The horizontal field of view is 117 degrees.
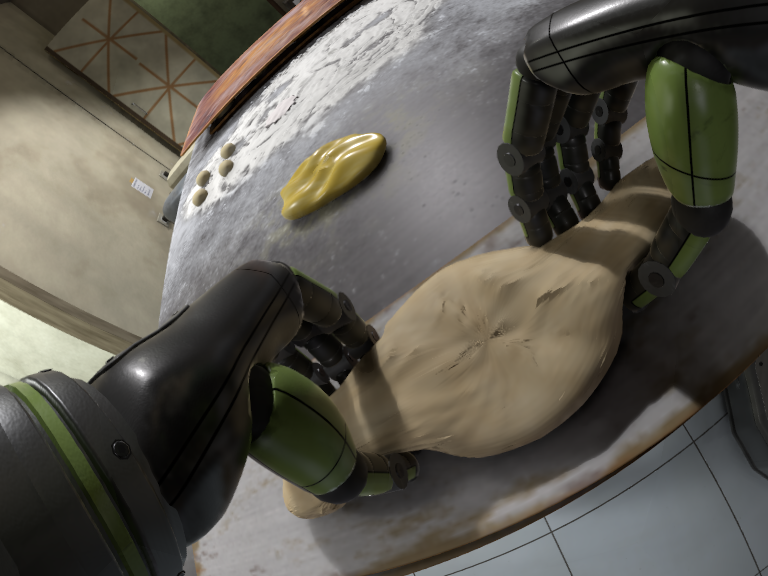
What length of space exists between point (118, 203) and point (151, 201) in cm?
27.8

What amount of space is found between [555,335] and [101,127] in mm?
2724

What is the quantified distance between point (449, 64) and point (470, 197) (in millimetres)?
212

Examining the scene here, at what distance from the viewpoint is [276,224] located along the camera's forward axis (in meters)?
0.416

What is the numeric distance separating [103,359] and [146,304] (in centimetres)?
102.1

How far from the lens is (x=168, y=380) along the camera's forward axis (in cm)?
6.9

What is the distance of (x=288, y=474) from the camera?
9.8 centimetres

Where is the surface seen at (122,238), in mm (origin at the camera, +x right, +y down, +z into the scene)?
(-1307, -247, 1553)

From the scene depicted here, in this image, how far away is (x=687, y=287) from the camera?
0.138 metres

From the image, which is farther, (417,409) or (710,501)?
(710,501)

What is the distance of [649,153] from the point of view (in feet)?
0.571

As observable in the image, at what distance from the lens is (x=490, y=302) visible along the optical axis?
170mm

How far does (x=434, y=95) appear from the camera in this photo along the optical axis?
13.92 inches

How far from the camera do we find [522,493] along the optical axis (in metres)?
0.145

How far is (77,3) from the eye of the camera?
1572mm

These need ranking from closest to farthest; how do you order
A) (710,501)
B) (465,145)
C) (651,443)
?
1. (651,443)
2. (465,145)
3. (710,501)

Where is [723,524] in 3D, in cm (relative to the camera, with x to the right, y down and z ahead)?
(75.4, 52.5, 46.6)

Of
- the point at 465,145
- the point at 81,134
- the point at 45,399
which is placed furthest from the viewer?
the point at 81,134

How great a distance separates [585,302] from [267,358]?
0.395 feet

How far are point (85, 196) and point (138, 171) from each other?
56.9cm

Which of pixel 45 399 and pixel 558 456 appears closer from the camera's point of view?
pixel 45 399

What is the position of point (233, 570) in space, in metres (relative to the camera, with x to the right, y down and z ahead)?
(-0.114, 0.214, 0.212)

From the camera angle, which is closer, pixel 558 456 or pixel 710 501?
pixel 558 456
